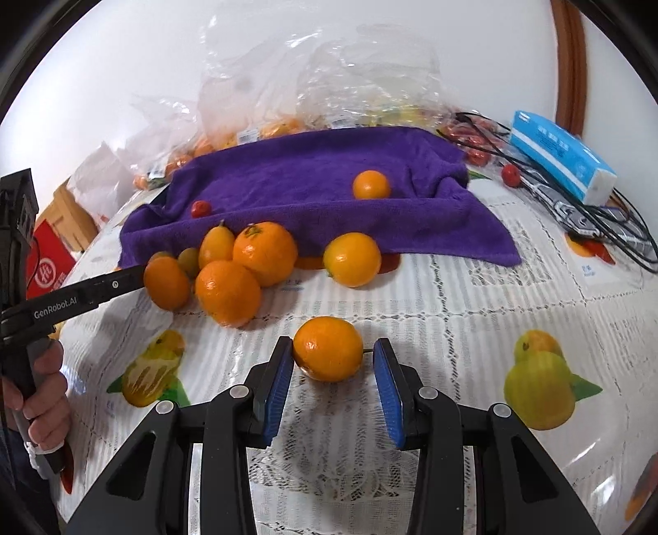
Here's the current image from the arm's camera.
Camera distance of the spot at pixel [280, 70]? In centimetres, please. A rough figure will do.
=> 26 centimetres.
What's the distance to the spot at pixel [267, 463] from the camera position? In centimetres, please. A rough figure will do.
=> 9 centimetres.
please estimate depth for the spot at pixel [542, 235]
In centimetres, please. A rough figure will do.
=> 17 centimetres.
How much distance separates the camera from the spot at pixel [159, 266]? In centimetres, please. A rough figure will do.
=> 15 centimetres.
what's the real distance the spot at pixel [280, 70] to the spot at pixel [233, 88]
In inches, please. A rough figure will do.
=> 3 inches.
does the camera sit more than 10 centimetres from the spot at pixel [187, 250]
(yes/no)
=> Yes.
